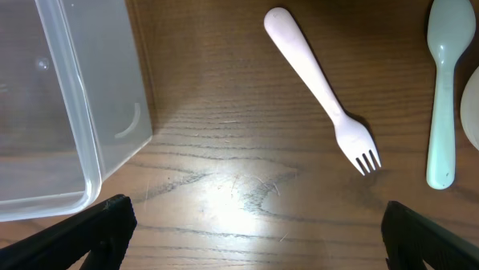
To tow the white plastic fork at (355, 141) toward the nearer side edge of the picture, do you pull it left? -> no
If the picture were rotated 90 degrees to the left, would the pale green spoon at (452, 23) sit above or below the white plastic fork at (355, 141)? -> above
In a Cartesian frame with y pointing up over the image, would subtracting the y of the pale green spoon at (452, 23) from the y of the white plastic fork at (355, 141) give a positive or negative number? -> negative
